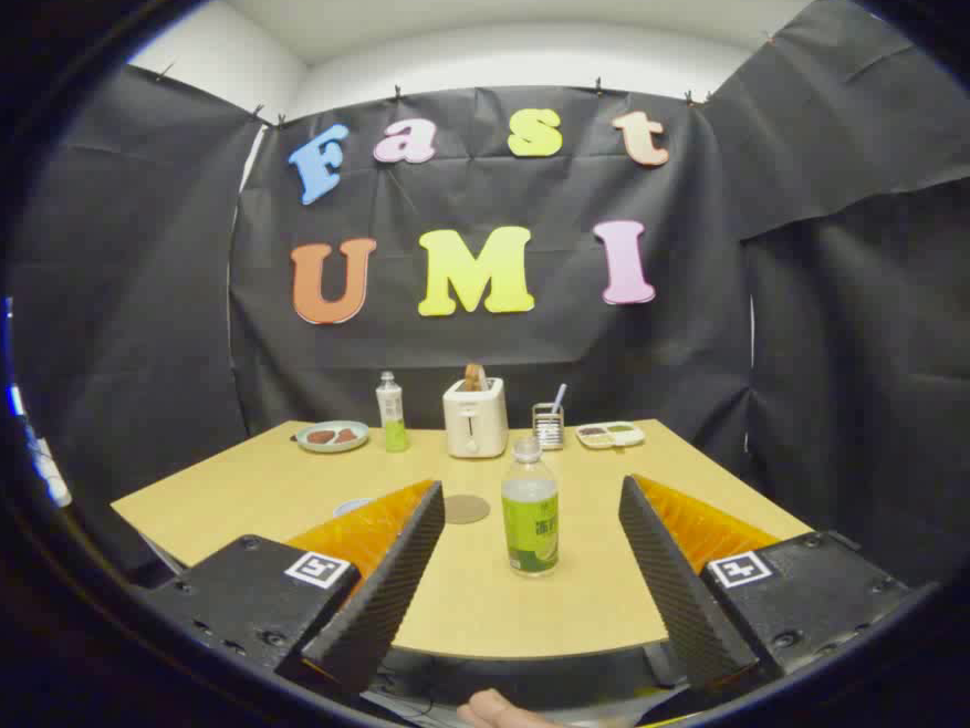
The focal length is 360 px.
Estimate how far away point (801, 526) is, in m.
0.309
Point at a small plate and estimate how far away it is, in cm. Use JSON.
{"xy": [333, 427], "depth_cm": 84.6}
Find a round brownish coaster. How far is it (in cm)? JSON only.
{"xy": [466, 508], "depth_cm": 50.6}
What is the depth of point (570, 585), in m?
0.303
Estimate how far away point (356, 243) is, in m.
1.010
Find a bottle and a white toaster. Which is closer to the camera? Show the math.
Bottle: at (530, 482), depth ≈ 32.2 cm
White toaster: at (476, 408), depth ≈ 72.5 cm
Comparison: 32.2 < 72.5
Answer: bottle
